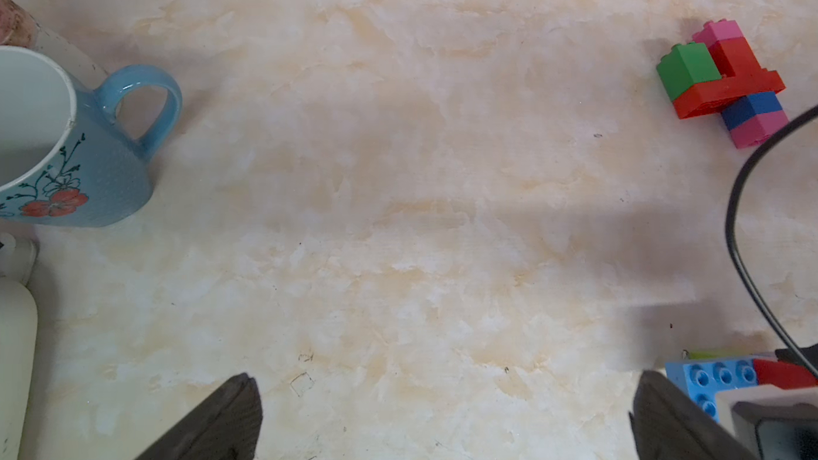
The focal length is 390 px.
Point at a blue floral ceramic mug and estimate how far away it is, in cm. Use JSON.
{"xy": [0, 140], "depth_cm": 23.2}
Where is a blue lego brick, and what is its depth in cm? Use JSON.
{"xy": [759, 104], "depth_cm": 35.9}
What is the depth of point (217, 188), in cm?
30.0
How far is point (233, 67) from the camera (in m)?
0.33
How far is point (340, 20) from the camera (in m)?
0.36
